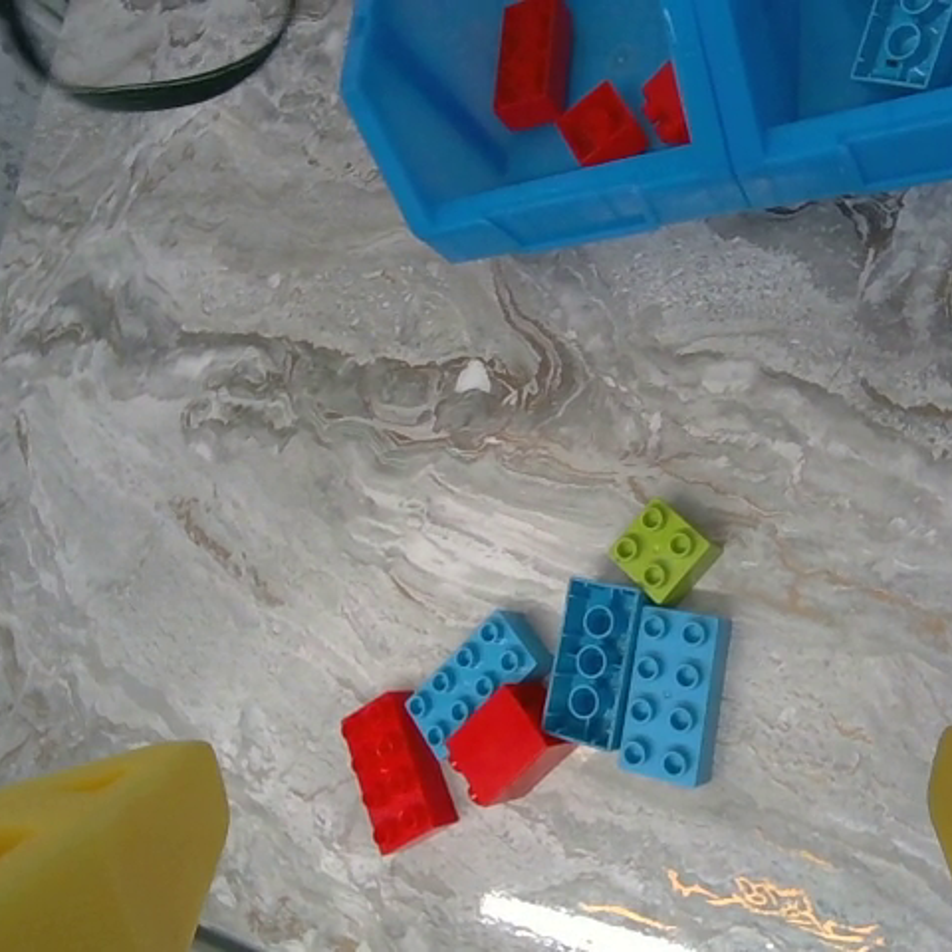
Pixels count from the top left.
Considering only the image's vertical axis, the way the green brick near (665, 554) lies from the light blue brick near (586, 705) is up.
The light blue lego near (681, 645) reaches the green brick near (665, 554) after moving, by the camera's directions, 0.2 inches to the left, 1.3 inches up and 0.4 inches forward.
